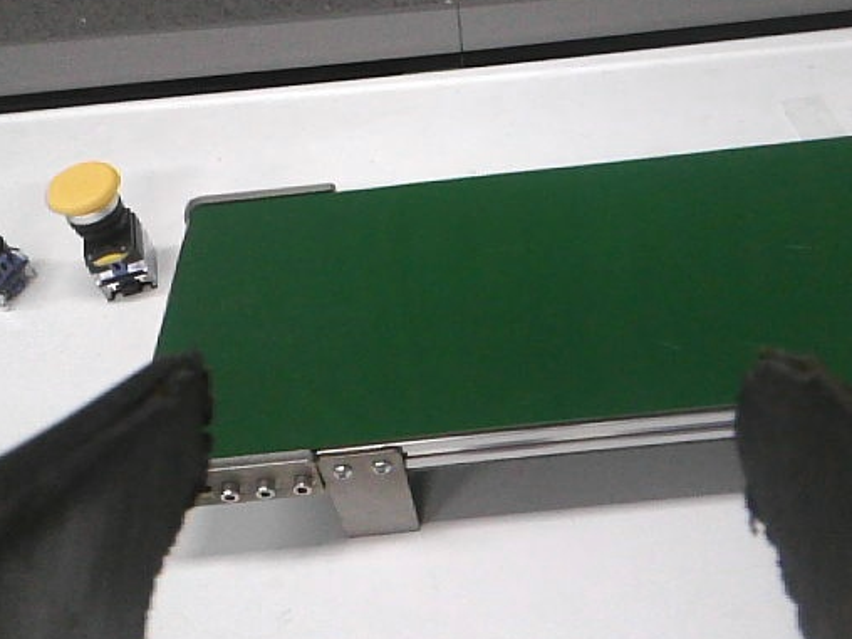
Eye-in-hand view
- If the left half of the photo were blacked out, could you still see the green conveyor belt seen at (604, 290)?
- yes
- Suppose the yellow button seen at (83, 190) was accidentally set down in the green conveyor belt seen at (604, 290)'s spot. To return it, should it go left or right in this view?
- left
- With y measured upward from the image's bottom edge, is the y of the green conveyor belt seen at (604, 290) greater than the y of the yellow button seen at (83, 190)?
- no
- Suppose you tipped the photo onto its side so its top edge faced right. Which of the yellow button seen at (83, 190) or the green conveyor belt seen at (604, 290) would sit nearer the left edge?
- the green conveyor belt
